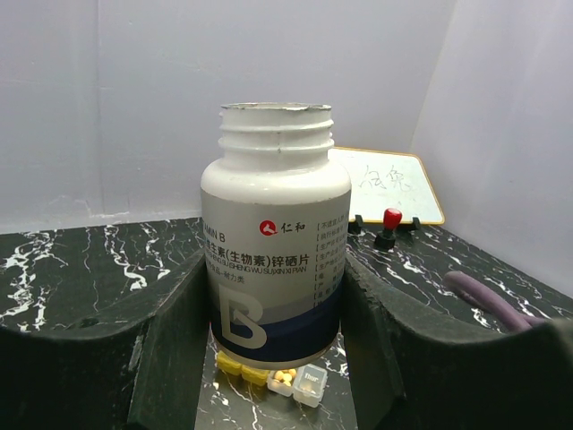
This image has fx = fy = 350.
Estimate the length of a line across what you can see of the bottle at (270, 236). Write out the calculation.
True size ≈ 4.5 cm
Opposite edges: (205, 236), (346, 236)
Apparent size = 346 − 205 = 141 px
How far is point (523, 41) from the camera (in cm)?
72.0
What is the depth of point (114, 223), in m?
0.65
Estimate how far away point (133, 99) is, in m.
0.61
